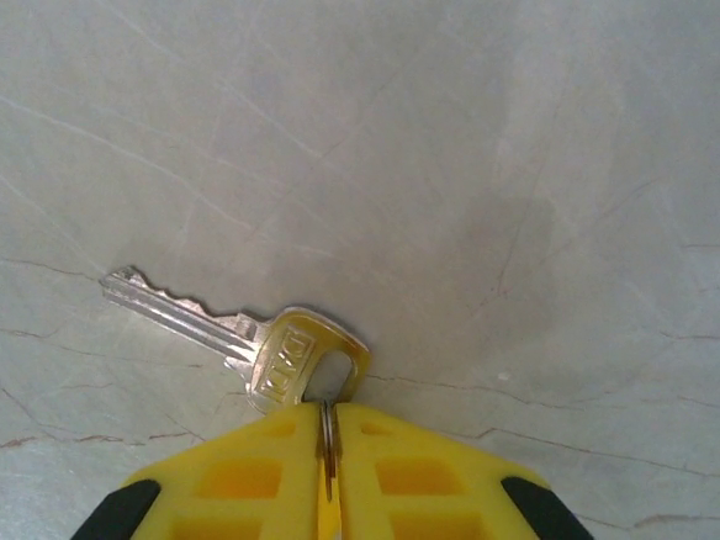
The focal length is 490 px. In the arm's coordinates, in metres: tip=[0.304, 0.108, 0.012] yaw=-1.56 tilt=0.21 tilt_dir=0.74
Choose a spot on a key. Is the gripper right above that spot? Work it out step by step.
Key: at (197, 318)
Going straight down, the gripper lands at: (329, 416)
Error right in the image ≈ -0.026 m
Error up in the image ≈ 0.020 m
Image right, in the arm's axes = (cos(yaw), sin(yaw)) = (cos(-1.56), sin(-1.56)) = (0.011, -1.000)
Image up, in the arm's axes = (-sin(yaw), cos(yaw)) = (1.000, 0.011)
Move = error right × image right + error up × image up = -0.026 × (0.011, -1.000) + 0.020 × (1.000, 0.011) = (0.020, 0.026) m
Goal = tip + move = (0.304, 0.108) + (0.020, 0.026) = (0.324, 0.134) m
Length of the move = √(0.020² + 0.026²) = 0.033 m
Lined up (within 0.02 m)? 0.033 ≥ 0.02, so no
